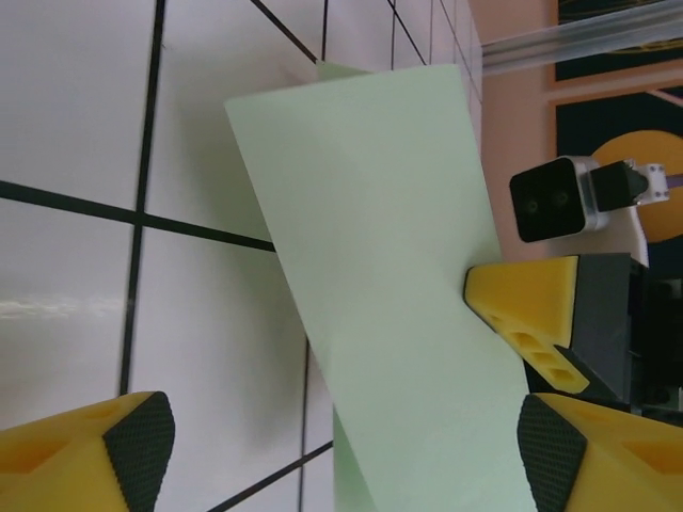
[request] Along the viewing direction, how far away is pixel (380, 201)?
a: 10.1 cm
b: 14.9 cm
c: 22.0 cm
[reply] b
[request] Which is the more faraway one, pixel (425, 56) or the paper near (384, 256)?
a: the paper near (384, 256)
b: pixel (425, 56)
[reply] b
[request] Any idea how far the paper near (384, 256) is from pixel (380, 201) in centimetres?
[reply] 2.0 cm.
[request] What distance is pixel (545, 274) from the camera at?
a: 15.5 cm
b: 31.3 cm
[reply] a
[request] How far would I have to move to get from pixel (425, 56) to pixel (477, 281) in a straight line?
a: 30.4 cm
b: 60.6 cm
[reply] a
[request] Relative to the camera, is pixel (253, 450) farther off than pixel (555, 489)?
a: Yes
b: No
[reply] a
